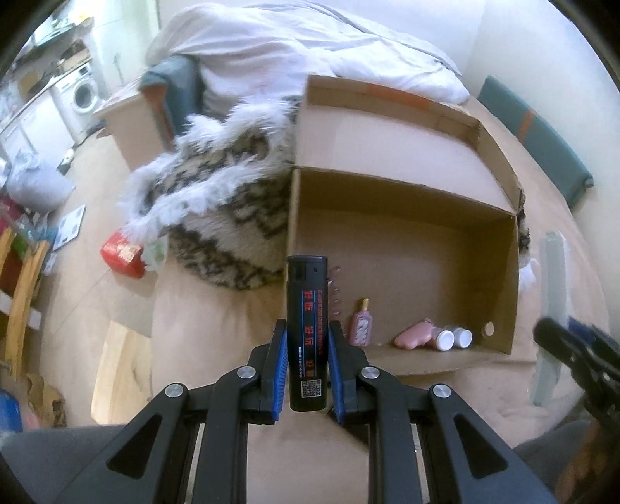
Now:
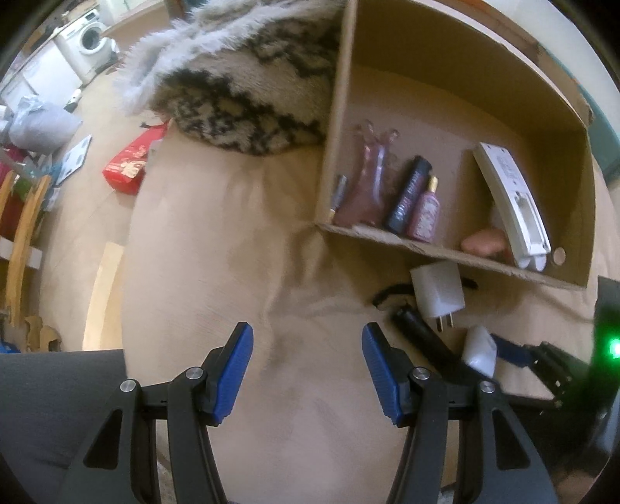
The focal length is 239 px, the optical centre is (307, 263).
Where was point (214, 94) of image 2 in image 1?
[205, 248]
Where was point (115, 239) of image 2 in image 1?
[116, 316]
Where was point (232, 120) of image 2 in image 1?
[220, 265]
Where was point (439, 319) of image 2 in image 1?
hidden
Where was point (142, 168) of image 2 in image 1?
[137, 254]
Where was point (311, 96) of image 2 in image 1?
[274, 252]
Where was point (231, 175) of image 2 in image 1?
[224, 308]
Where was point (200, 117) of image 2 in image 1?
[196, 260]
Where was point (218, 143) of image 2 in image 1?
[211, 281]
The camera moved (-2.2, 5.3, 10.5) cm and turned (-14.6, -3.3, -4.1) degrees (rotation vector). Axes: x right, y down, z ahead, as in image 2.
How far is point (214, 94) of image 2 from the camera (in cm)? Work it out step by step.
Same point in image 1: (205, 248)
Lens distortion: too large to triangulate
Depth ≈ 16.1 cm
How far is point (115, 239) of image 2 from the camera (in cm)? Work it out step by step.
Same point in image 1: (116, 316)
Lens distortion: too large to triangulate
Depth ≈ 65.0 cm
